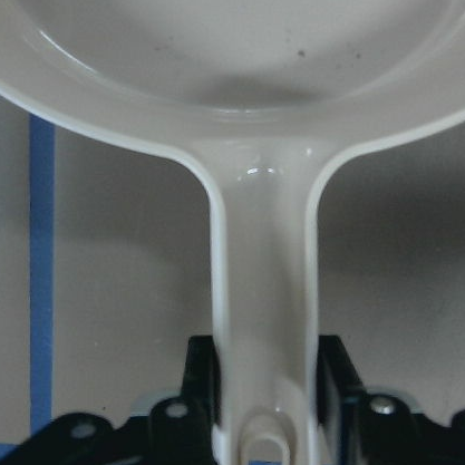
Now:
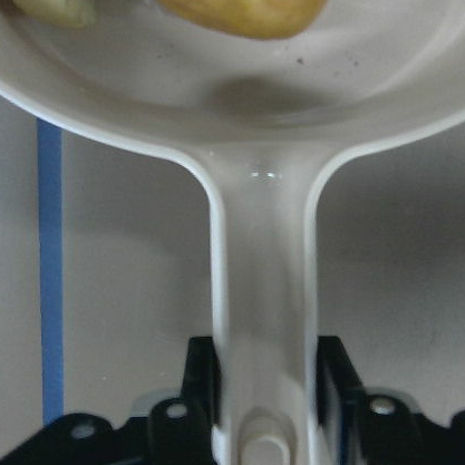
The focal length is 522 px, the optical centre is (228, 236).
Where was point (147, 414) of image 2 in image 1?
on the gripper
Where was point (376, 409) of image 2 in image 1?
on the gripper
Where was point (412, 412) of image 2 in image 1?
on the gripper
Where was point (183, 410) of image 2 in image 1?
on the gripper
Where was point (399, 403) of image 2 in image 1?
on the gripper
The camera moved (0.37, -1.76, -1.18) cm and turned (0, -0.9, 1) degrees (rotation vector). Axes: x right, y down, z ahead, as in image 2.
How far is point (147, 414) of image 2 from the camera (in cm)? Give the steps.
Same point in image 1: it moves with the camera, so can't triangulate
Depth by eye ≈ 11.0 cm
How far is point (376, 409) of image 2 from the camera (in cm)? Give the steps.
Same point in image 1: it moves with the camera, so can't triangulate
Depth by eye ≈ 10.9 cm
